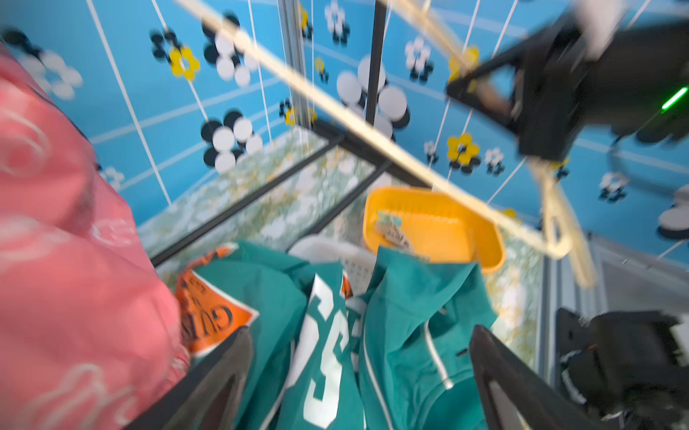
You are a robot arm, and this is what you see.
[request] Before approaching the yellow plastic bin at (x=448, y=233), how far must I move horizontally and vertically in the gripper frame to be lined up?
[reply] 19.3 centimeters to the right; 19.2 centimeters down
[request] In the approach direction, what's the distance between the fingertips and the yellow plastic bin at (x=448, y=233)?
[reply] approximately 35.6 centimeters
